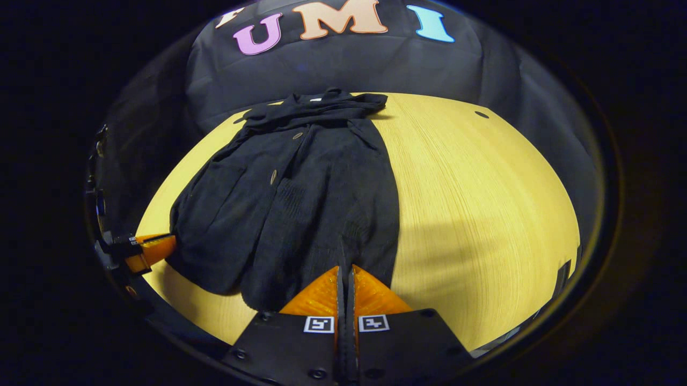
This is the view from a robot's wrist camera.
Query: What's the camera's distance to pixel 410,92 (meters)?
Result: About 0.531 m from the camera.
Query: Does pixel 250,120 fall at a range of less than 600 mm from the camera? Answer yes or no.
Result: Yes
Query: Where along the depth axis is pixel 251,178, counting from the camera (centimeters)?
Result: I'd estimate 22.9 cm.
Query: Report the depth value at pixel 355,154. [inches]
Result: It's about 9.6 in away.
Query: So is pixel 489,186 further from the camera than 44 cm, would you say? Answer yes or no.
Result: No
